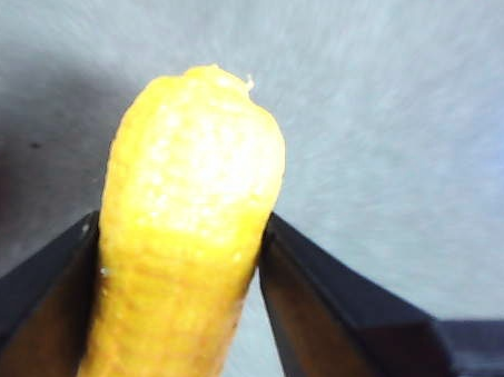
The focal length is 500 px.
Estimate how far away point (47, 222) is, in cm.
26.8
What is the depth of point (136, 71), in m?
0.281
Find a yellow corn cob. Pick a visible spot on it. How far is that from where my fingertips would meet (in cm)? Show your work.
Where the fingertips would meet: pixel (178, 226), depth ~ 13.3 cm
Yellow corn cob: pixel (196, 162), depth ~ 9.6 cm
Forward = object depth - fingertip depth = 9.6 - 13.3 = -3.7 cm
Right of the fingertips ~ 0.3 cm
Down from the fingertips ~ -1.9 cm
Total distance = sqrt(forward**2 + right**2 + down**2) = sqrt((-3.7)**2 + 0.3**2 + (-1.9)**2) = 4.2 cm
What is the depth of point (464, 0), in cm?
26.9
